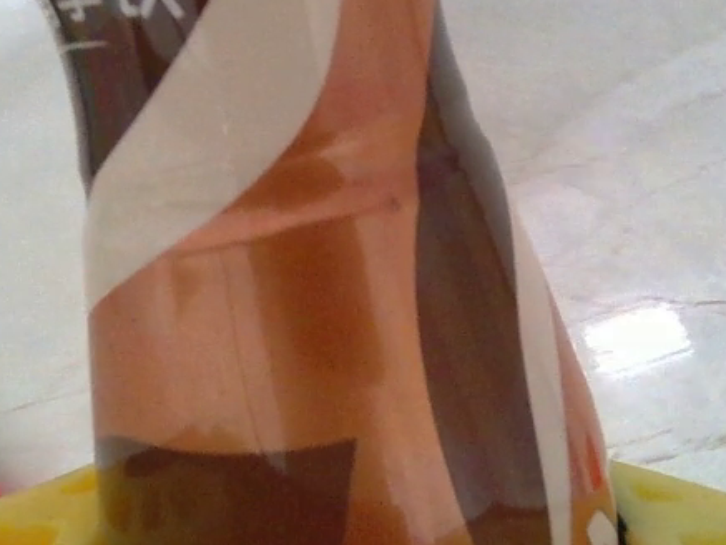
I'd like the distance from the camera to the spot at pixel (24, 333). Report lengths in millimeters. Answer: 227 mm
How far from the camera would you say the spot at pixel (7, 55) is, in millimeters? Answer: 192 mm
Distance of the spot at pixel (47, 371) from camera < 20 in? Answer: yes
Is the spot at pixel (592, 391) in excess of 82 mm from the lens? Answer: yes
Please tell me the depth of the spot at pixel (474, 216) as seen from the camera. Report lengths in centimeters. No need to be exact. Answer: 7 cm
